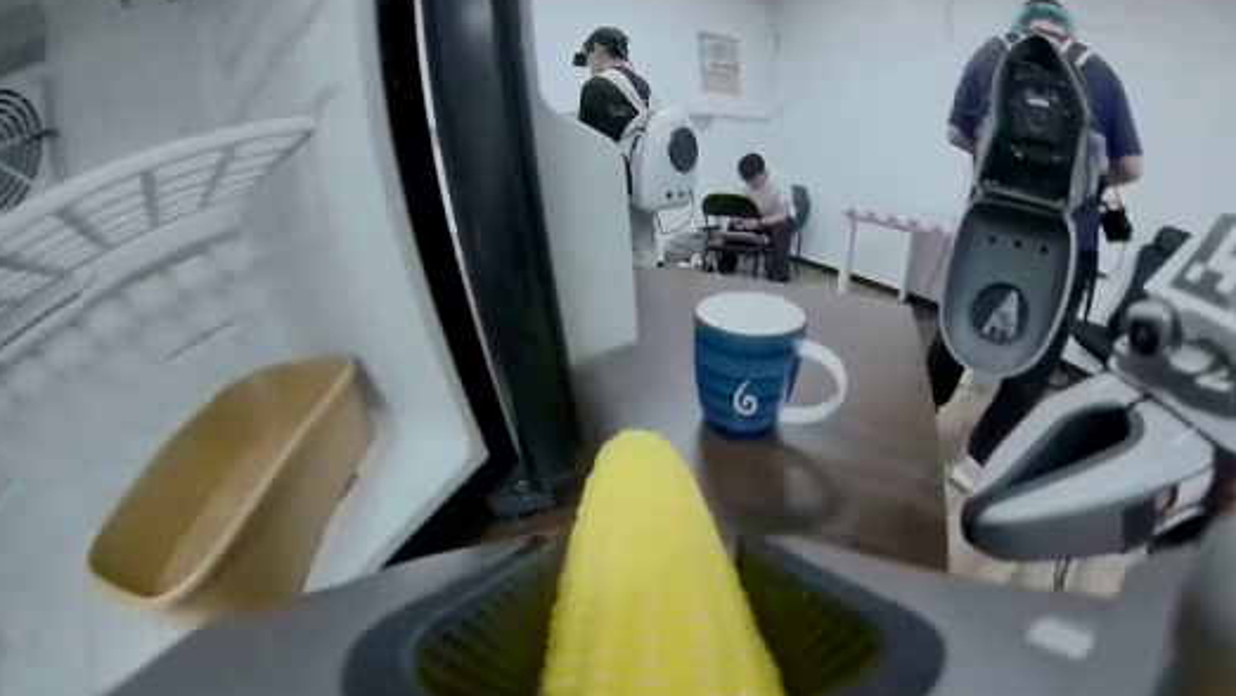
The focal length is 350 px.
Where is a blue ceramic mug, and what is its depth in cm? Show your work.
Pixel: (756, 368)
Edge pixels: (697, 364), (844, 364)
Span in pixels = 844 - 697 = 147 px
Physical span ≈ 9.6 cm
Distance = focal length × physical span / span in pixels = 350 × 9.6 / 147 = 22.9 cm
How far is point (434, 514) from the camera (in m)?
0.157
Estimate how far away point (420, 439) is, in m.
0.181
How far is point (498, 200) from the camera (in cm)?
12.6
